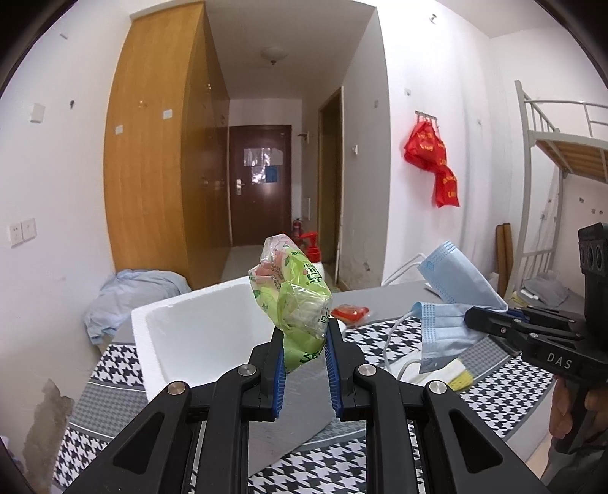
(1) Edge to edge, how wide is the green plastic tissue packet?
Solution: That'd be about 1.3 in.
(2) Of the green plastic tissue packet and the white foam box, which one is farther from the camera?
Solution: Probably the white foam box.
